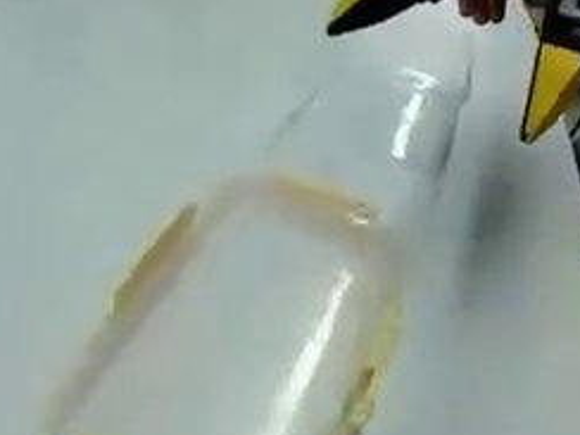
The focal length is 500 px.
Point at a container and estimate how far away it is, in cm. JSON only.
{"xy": [210, 417], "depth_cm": 18.6}
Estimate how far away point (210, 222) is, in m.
0.256
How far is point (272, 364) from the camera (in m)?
0.203
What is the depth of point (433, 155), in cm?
32.1
